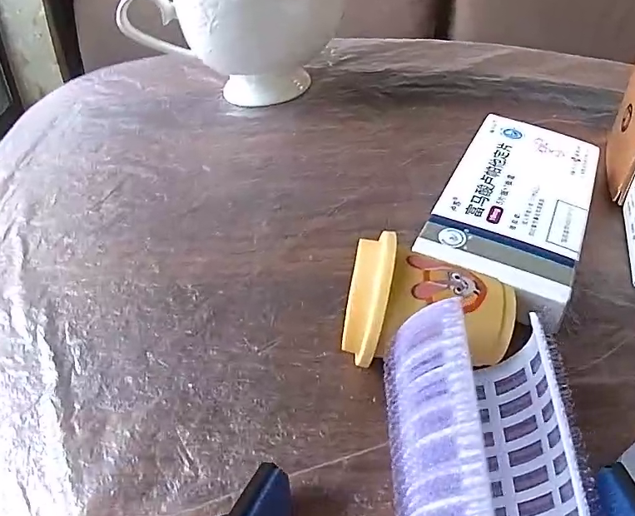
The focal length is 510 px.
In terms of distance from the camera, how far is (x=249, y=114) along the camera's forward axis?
24.7 cm

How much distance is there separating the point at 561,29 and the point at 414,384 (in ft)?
4.471

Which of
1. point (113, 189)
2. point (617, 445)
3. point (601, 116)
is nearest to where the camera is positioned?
point (617, 445)

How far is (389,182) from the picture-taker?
0.201m

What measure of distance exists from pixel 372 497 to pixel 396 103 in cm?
18.9

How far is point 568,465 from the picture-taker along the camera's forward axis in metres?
0.077

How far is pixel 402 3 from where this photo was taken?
45.39 inches

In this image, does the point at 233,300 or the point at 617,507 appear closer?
the point at 617,507

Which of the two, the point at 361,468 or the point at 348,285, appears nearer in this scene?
the point at 361,468

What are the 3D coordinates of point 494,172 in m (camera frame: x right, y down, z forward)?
(0.062, -0.032, 0.175)

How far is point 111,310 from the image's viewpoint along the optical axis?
16.7cm

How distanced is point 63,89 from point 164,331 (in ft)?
0.792

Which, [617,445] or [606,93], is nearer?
[617,445]

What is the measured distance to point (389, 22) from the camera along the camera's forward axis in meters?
1.189

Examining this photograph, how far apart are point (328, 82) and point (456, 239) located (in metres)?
0.148

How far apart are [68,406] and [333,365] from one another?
8.5 cm

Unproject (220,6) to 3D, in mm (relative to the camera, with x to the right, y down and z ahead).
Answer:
(-46, -107, 197)

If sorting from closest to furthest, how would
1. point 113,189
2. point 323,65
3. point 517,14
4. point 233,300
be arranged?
1. point 233,300
2. point 113,189
3. point 323,65
4. point 517,14

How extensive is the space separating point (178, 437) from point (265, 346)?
3.7cm

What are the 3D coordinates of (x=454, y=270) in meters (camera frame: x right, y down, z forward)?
(0.035, 0.003, 0.130)

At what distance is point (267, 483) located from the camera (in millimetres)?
102

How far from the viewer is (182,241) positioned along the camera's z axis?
7.33 inches

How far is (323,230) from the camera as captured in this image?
0.184 metres
